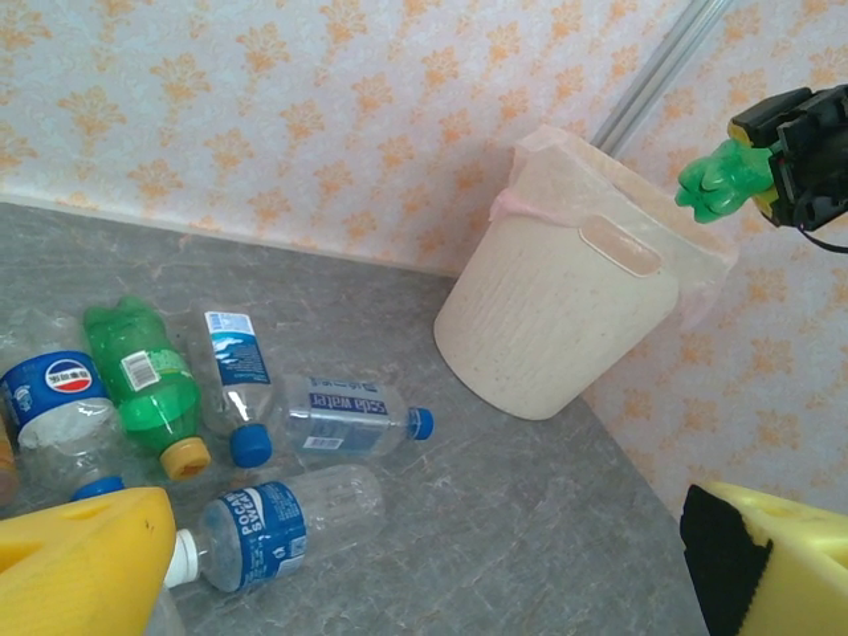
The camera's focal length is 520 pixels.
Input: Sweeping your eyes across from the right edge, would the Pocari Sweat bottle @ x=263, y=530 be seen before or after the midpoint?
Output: after
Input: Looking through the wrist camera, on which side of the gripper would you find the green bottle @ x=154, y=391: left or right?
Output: left
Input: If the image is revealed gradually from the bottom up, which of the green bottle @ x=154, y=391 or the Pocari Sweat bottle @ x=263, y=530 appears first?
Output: the Pocari Sweat bottle
